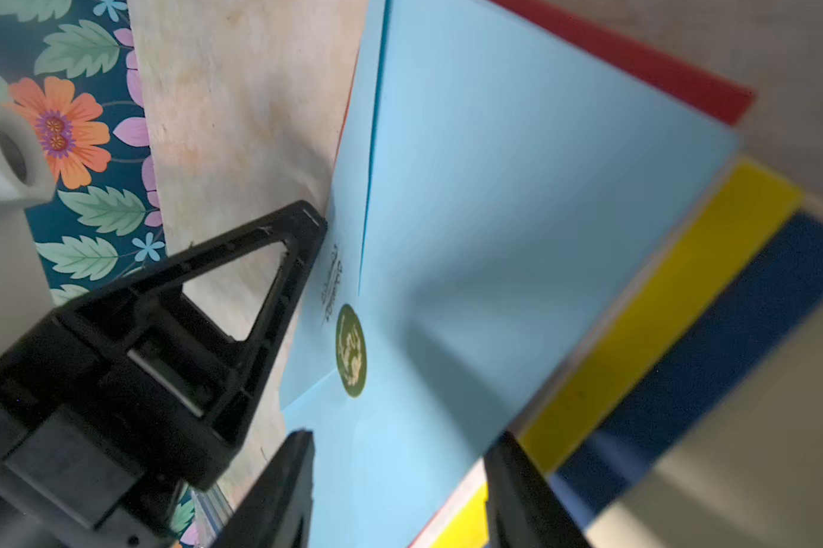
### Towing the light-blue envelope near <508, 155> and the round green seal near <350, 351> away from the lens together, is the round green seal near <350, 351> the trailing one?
no

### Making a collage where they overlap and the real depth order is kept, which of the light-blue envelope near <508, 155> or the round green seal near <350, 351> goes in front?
the light-blue envelope

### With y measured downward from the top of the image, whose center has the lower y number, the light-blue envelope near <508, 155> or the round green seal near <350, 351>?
the light-blue envelope

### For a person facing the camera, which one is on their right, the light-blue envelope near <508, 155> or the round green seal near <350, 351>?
the round green seal

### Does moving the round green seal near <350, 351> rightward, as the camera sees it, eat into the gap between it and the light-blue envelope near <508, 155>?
yes

